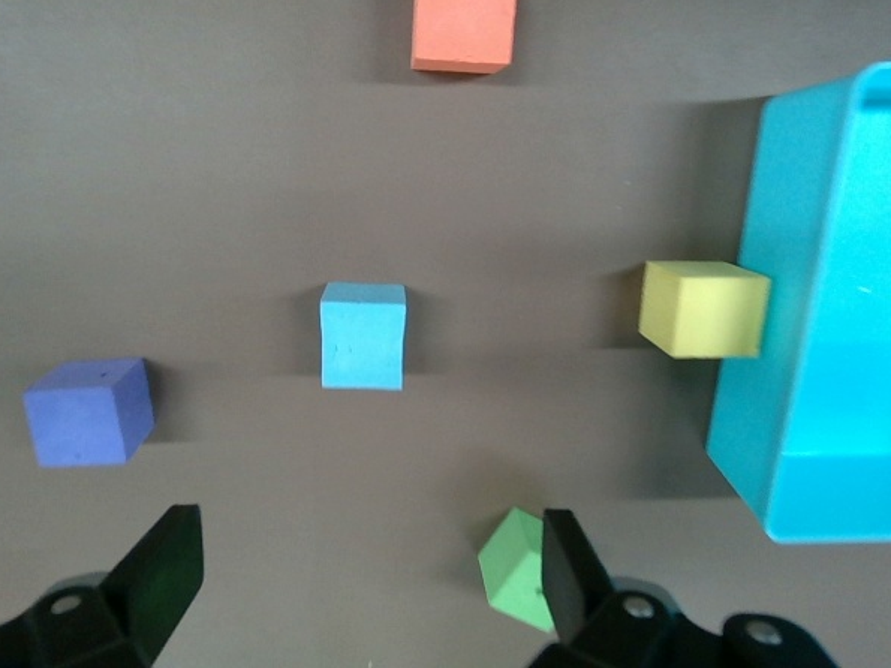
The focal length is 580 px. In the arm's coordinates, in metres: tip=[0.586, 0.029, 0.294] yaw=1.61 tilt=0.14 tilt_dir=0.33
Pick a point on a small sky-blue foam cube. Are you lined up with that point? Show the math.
Small sky-blue foam cube: pixel (363, 315)
Spot straight below the gripper: (381, 311)
Offset right in the picture ≈ -0.013 m
Offset up in the picture ≈ -0.001 m
Picture right, in the arm's axes = (cos(yaw), sin(yaw)) = (cos(1.61), sin(1.61)) = (-0.039, 0.999)
Picture up, in the arm's axes = (-sin(yaw), cos(yaw)) = (-0.999, -0.039)
Move = offset right * picture right + offset up * picture up = -0.013 * (-0.039, 0.999) + (-0.001) * (-0.999, -0.039) = (0.002, -0.013) m
New position = tip + move = (0.586, 0.029) + (0.002, -0.013) = (0.588, 0.016) m
Distance to move = sqrt(0.002^2 + (-0.013)^2) = 0.013 m
Lined up (within 0.02 m)? 0.013 < 0.02, so yes
